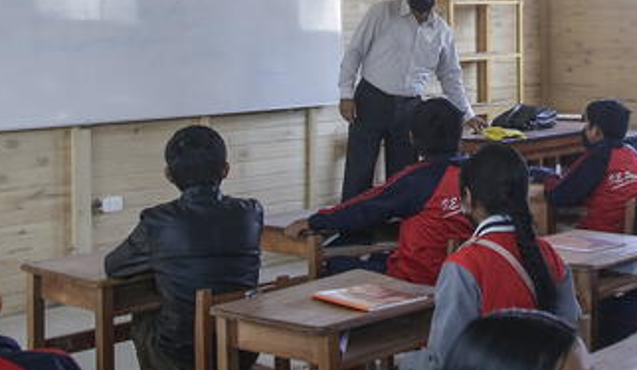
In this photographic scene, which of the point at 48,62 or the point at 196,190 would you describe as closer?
the point at 196,190

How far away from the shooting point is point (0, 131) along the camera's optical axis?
6.78 m

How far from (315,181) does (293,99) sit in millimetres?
567

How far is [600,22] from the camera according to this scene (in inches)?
386

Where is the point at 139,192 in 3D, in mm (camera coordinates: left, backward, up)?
(955, -7479, -43)

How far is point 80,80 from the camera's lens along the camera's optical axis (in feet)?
23.2

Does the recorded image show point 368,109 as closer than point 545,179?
No

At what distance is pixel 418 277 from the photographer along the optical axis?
190 inches

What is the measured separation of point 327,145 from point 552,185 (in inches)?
108

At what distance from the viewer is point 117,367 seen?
5.82m

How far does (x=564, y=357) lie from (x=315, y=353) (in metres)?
1.85

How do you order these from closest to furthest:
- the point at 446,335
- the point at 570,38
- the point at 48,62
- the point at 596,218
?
the point at 446,335
the point at 596,218
the point at 48,62
the point at 570,38

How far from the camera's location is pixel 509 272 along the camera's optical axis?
10.8 ft

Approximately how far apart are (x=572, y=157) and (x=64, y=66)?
3333mm

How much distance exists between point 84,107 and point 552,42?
419 cm

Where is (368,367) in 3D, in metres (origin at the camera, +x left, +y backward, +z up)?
(-0.20, -5.45, -0.71)

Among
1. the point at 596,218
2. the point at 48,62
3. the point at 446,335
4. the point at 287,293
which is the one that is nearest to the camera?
the point at 446,335

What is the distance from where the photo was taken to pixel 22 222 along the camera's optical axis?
6974 mm

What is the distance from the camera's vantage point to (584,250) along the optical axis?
4.68 meters

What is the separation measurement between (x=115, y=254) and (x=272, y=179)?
387 cm

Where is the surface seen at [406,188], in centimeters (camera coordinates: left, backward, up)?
(-31, -486, -1)

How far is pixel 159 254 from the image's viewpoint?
4285 mm

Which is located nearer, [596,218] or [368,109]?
[596,218]
